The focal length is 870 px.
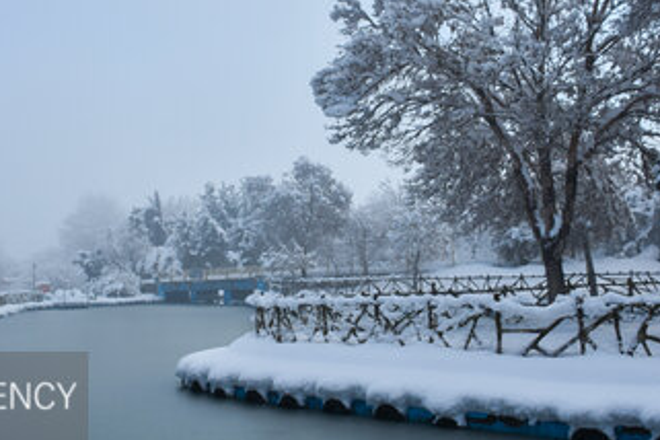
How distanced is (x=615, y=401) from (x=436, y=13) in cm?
1327

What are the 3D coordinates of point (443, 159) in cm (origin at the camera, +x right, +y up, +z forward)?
(350, 192, 2756)

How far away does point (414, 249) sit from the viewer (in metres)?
71.6

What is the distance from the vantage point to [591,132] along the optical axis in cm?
2739

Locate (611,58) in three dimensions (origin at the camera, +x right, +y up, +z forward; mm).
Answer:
(8170, 4724, 25836)

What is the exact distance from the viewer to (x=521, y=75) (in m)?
25.5

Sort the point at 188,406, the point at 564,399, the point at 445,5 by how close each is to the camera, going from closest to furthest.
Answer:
the point at 564,399 < the point at 188,406 < the point at 445,5

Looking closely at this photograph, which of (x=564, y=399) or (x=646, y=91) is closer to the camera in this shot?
(x=564, y=399)

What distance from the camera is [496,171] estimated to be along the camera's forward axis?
92.9 feet

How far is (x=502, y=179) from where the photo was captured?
29.5 meters

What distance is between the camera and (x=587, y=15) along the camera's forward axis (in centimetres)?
2541

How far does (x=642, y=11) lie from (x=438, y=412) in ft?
36.9

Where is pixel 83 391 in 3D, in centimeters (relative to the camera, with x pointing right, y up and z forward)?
(-639, -443, 2260)

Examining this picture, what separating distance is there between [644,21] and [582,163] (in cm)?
619

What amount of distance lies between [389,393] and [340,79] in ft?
38.3

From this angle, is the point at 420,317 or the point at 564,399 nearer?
the point at 564,399

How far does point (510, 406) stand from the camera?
14977 mm

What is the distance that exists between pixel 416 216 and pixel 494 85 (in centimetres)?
4596

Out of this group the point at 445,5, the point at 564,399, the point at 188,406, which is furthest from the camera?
the point at 445,5

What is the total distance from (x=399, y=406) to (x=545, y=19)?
14384 millimetres

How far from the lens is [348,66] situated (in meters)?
25.6

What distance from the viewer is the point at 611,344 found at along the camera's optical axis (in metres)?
16.9

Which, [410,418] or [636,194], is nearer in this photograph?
[410,418]
